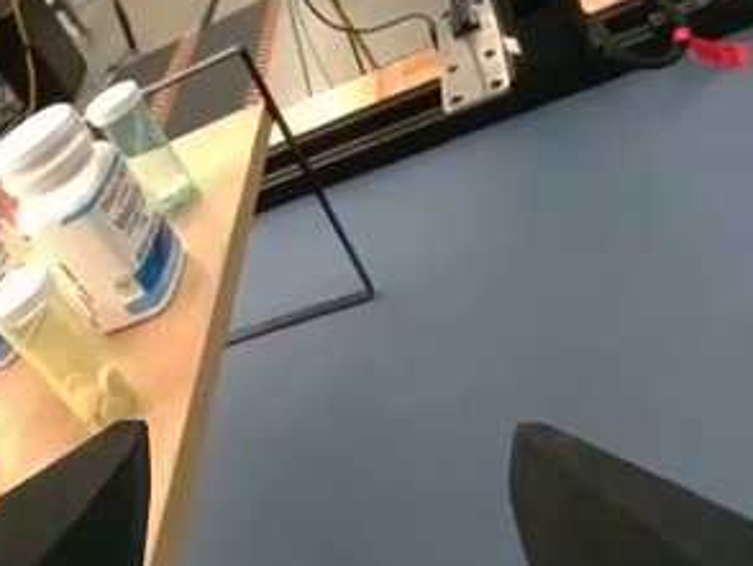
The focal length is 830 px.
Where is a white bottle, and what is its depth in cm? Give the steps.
Position in the image: (93, 226)
Edge pixels: (14, 132), (164, 306)
Apparent size = sqrt((164 - 14)^2 + (306 - 132)^2) = 230 px
True size ≈ 8.8 cm
Depth = focal length * true size / apparent size = 830 * 8.8 / 230 = 31.8 cm
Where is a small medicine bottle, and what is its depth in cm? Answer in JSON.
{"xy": [26, 313], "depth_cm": 26.2}
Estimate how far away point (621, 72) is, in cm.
57.3
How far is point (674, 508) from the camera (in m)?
0.078
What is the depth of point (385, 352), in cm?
48.6
